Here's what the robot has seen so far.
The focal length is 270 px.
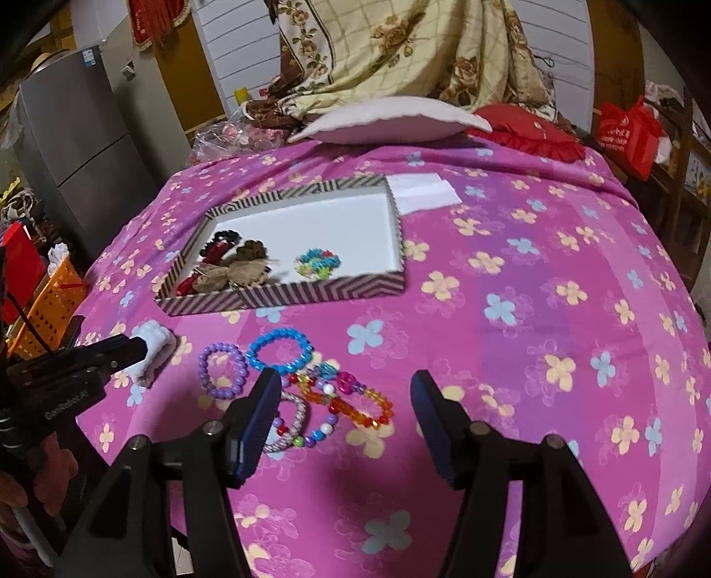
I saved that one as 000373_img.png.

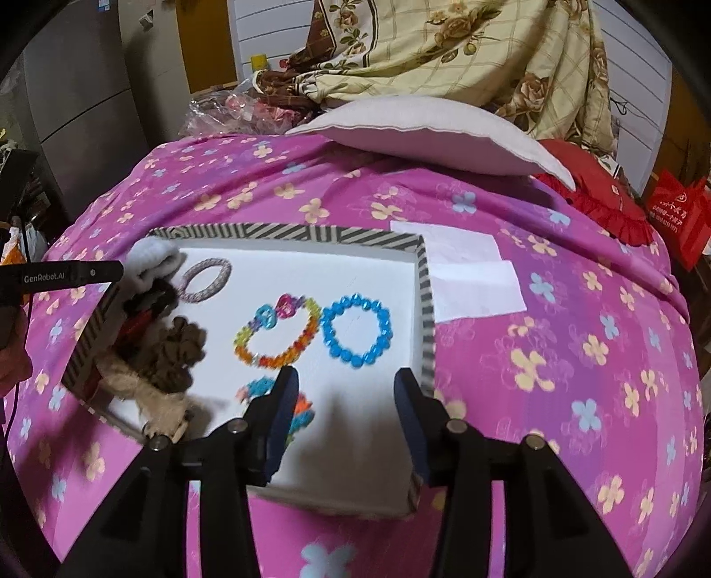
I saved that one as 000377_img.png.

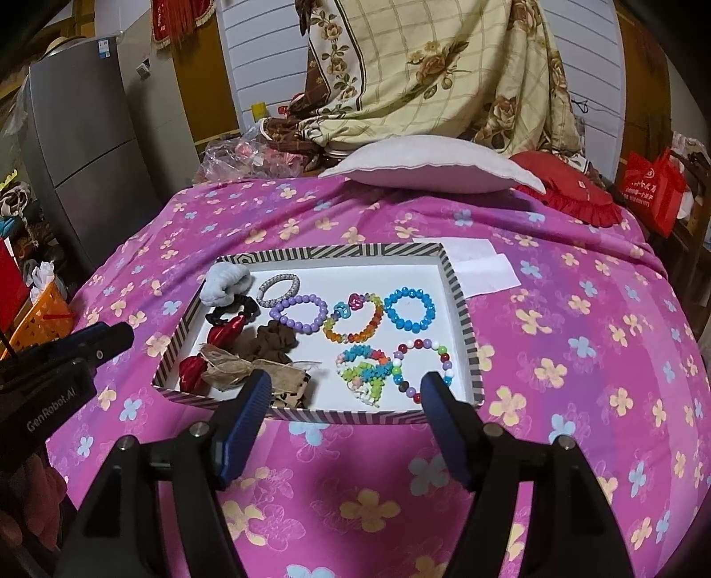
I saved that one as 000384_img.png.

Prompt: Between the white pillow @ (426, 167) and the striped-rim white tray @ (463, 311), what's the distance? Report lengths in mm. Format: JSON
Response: {"value_mm": 294}

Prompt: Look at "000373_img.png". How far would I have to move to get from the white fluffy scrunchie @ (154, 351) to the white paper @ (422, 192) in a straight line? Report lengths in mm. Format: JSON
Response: {"value_mm": 450}

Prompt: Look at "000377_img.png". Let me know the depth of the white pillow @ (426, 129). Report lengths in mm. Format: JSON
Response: {"value_mm": 293}

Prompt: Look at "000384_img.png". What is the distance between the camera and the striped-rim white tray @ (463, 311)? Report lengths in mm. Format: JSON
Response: {"value_mm": 267}

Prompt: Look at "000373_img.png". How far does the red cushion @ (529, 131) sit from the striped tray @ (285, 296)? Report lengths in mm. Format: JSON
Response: {"value_mm": 680}

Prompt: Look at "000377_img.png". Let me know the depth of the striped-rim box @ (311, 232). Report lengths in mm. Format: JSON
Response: {"value_mm": 260}

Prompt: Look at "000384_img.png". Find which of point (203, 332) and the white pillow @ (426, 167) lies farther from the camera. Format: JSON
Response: {"value": "white pillow @ (426, 167)"}

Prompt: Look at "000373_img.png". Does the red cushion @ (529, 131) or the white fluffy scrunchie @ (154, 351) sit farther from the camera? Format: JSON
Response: {"value": "red cushion"}

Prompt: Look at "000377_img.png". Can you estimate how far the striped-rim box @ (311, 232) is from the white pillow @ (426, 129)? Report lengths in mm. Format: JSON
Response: {"value_mm": 216}

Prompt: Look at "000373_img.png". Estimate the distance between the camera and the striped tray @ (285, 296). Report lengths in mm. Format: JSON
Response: {"value_mm": 293}

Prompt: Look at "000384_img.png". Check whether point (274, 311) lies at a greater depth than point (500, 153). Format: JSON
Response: {"value": false}

